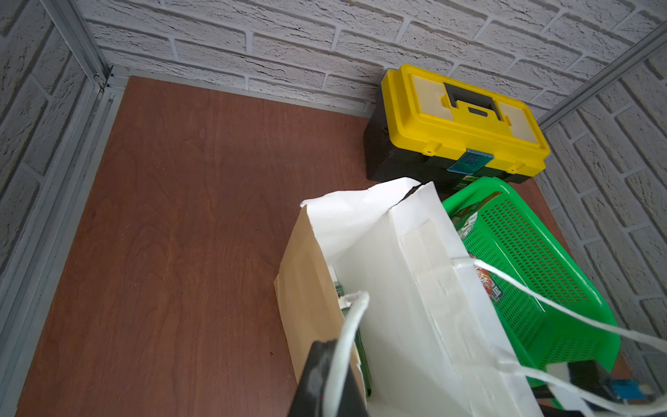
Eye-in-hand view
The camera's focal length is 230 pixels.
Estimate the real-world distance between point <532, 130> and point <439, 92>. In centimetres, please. 23.0 cm
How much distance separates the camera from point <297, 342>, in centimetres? 29.6 cm
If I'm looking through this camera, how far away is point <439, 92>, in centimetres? 44.9 cm
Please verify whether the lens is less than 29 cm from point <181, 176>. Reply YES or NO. NO
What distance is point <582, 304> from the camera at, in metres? 0.481 m
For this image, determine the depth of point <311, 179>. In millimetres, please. 504 mm
